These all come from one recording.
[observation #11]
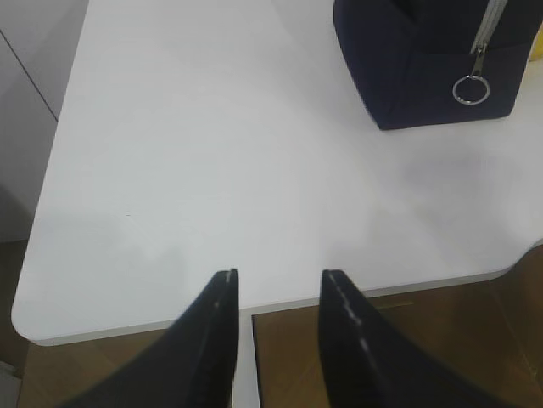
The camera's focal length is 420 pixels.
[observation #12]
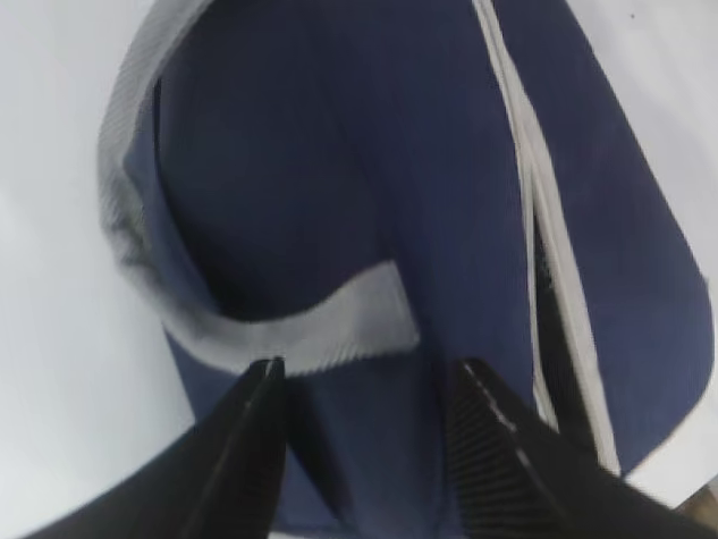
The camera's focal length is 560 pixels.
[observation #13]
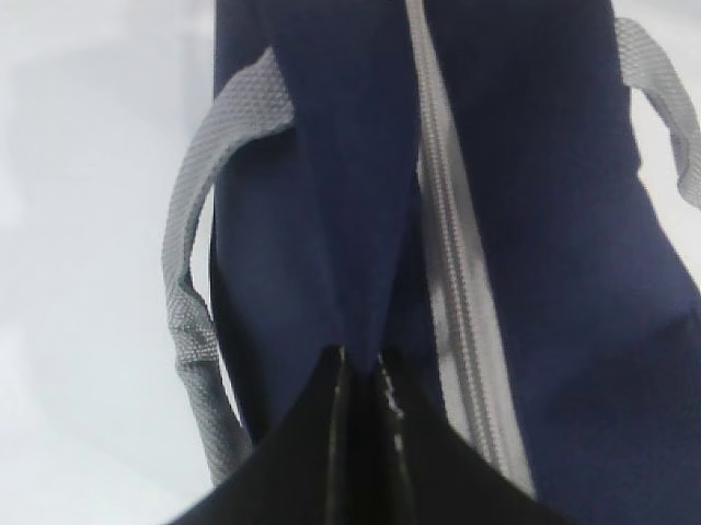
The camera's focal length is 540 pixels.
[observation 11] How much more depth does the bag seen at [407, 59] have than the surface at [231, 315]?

10.1 inches

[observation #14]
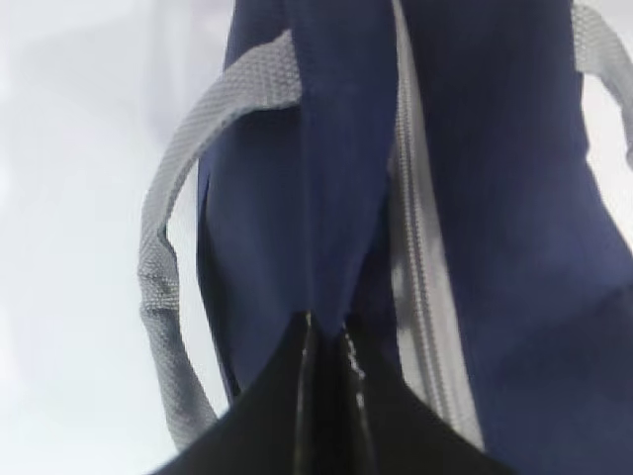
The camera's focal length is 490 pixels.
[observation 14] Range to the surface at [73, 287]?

13.3 inches

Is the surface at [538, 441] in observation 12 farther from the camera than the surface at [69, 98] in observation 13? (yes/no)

No

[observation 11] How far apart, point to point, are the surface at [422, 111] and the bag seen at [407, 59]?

2.6 inches

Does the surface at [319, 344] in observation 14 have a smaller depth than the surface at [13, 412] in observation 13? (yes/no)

Yes

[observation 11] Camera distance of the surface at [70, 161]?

14.9 inches

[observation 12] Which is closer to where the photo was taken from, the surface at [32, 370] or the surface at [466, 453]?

The surface at [466, 453]

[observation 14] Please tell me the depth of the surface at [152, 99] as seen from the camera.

13.8 inches

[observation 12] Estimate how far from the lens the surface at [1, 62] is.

11.0 inches

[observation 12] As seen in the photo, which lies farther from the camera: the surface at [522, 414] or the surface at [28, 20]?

The surface at [28, 20]

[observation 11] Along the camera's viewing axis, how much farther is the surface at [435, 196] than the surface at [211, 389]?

11.5 inches

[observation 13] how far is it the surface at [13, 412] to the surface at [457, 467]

14.0 inches

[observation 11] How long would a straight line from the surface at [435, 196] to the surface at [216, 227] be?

7.6 inches

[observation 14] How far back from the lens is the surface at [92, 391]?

13.0 inches

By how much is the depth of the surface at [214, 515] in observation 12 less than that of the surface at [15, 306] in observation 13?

10.9 inches

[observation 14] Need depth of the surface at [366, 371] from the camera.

3.5 inches

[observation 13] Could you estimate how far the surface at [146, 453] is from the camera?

13.2 inches

